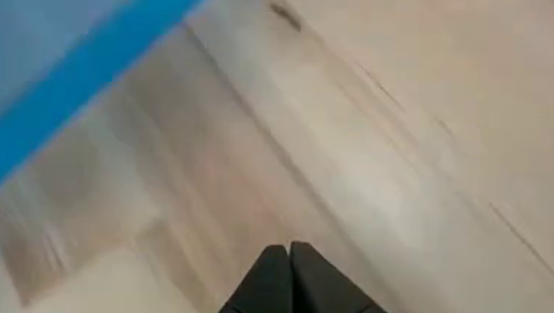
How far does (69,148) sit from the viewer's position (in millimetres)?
134

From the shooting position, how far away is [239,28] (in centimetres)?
14.1

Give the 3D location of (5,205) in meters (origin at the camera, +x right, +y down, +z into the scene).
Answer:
(-0.078, 0.014, 0.129)

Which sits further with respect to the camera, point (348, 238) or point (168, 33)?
point (168, 33)

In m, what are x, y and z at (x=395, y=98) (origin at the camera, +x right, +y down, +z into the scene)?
(0.030, -0.015, 0.126)

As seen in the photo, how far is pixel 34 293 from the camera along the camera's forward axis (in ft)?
0.389

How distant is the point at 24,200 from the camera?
0.129 meters

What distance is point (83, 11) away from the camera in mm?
147

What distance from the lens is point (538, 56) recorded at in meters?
0.125

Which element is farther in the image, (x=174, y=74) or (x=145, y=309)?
(x=174, y=74)

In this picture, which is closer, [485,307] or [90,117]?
[485,307]

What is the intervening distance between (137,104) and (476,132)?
0.294 ft

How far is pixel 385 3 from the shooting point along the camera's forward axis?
0.137 metres

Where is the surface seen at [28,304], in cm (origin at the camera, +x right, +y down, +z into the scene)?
(-6.5, 3.9, 11.8)

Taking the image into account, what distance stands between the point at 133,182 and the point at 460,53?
92 millimetres

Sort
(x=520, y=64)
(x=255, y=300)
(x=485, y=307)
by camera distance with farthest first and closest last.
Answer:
(x=520, y=64)
(x=485, y=307)
(x=255, y=300)

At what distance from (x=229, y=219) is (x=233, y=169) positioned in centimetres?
1.3

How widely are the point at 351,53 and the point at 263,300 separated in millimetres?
79

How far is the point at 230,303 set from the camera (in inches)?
2.93

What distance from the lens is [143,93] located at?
5.39 inches

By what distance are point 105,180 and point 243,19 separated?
6.1 centimetres

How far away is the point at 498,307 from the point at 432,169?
3.4 cm

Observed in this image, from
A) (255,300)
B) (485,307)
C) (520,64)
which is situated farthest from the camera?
(520,64)
